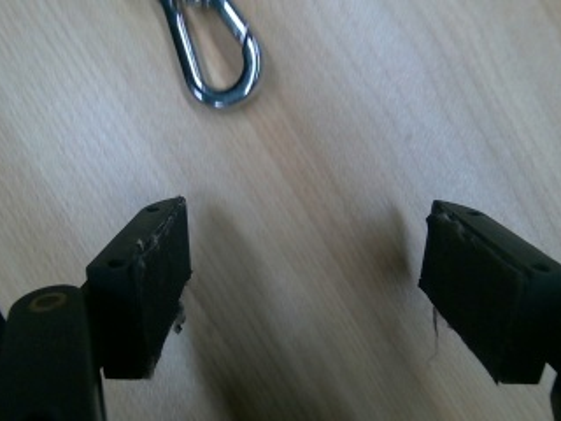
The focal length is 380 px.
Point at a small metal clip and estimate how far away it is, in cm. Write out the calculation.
Pixel: (220, 99)
Edge pixels: (180, 58), (252, 35)
Apparent span = √((252 - 180)² + (58 - 35)²) = 76 px
Physical span ≈ 2.2 cm
Depth = focal length · physical span / apparent span = 380 · 2.2 / 76 = 11.0 cm
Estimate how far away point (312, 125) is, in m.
0.114
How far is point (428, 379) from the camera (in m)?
0.114
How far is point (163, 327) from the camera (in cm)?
7.6
